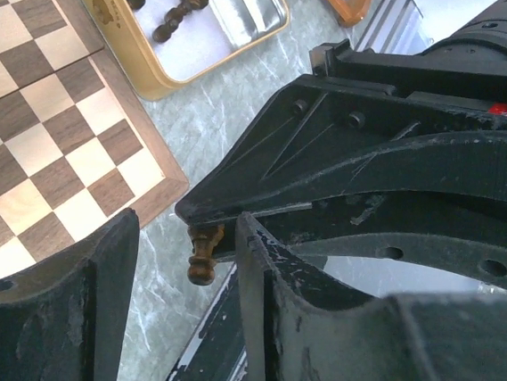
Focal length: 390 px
1. What's the along-axis gap between the gripper tips and the small dark pawn @ [162, 33]?
Options: 19 in | 3 in | 10 in | 5 in
10 in
2. is it lined up with the small dark pawn @ [162, 33] within 1.8 in or not
Options: No | Yes
No
